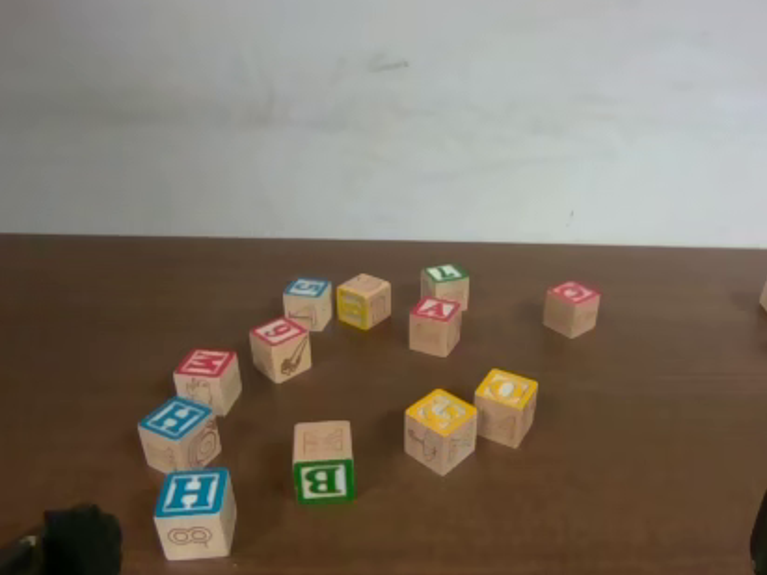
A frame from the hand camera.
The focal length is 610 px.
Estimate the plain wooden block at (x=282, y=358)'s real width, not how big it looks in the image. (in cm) 4.2
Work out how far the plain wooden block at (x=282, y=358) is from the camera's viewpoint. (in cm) 39.7
